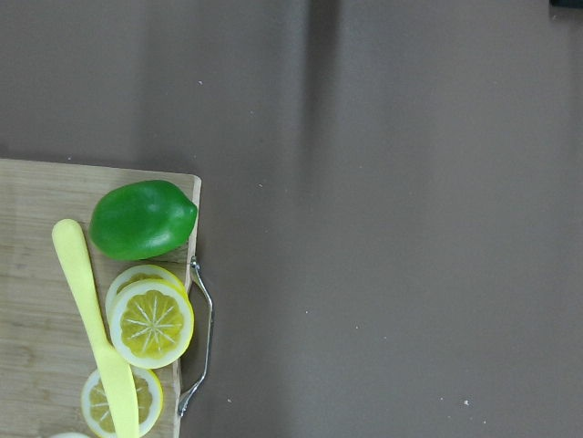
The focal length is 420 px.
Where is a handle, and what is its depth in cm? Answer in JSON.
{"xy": [69, 242], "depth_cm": 29.8}
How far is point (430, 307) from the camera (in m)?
0.317
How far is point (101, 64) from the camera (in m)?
0.327
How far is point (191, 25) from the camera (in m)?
0.326
